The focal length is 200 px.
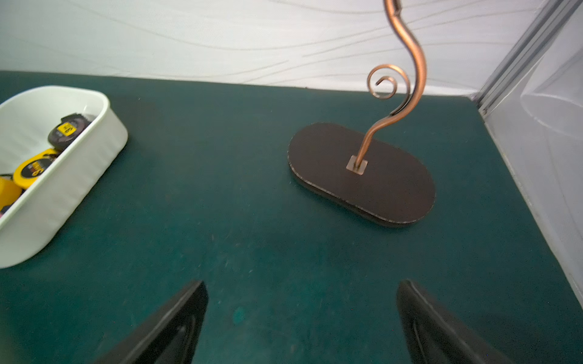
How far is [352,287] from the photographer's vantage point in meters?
0.243

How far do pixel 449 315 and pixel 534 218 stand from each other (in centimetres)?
35.6

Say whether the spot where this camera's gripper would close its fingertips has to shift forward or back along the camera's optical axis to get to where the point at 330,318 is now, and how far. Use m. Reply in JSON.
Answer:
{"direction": "forward", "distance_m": 0.131}

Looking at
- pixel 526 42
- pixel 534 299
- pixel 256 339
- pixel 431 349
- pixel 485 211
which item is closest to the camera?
pixel 431 349

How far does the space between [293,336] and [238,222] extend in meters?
0.142

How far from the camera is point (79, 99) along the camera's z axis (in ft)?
1.155

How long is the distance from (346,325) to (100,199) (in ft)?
1.230

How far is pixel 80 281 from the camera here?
0.245m

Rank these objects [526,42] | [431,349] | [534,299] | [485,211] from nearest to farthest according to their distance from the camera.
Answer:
[431,349] < [534,299] < [485,211] < [526,42]

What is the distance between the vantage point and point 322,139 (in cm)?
34.1

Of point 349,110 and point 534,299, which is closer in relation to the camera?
point 534,299

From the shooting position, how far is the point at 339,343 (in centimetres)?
21.5

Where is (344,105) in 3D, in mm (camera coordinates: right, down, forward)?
(95, -135, 416)

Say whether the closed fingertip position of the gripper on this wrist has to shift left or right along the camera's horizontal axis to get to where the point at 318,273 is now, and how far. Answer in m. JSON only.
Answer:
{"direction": "right", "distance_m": 0.025}

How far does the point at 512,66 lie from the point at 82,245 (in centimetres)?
70.9

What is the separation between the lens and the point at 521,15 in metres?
0.317

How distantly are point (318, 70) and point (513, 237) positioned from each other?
1.315 ft

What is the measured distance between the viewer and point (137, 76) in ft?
1.538

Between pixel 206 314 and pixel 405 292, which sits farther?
pixel 206 314

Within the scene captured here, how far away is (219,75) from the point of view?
452 millimetres

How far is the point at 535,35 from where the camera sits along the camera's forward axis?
32.2cm

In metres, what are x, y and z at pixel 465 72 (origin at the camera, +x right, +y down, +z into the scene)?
(0.319, -0.186, 0.389)

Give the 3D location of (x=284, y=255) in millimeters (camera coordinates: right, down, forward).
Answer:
(-17, 94, 261)

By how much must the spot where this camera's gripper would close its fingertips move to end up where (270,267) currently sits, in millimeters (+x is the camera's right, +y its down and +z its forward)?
(-35, 54, 159)

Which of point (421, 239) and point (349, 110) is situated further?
point (349, 110)

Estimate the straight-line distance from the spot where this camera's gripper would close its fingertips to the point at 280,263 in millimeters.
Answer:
171

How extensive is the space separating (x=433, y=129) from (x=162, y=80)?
57.7 centimetres
